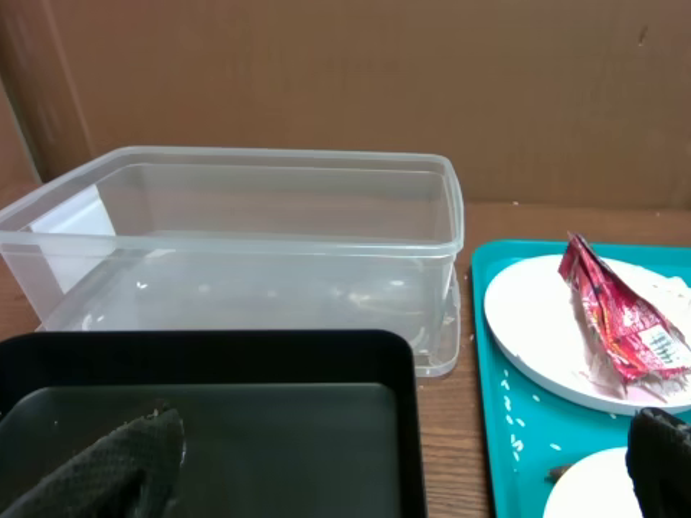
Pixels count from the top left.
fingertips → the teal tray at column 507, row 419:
22.6 cm.
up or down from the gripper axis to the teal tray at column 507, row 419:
Down.
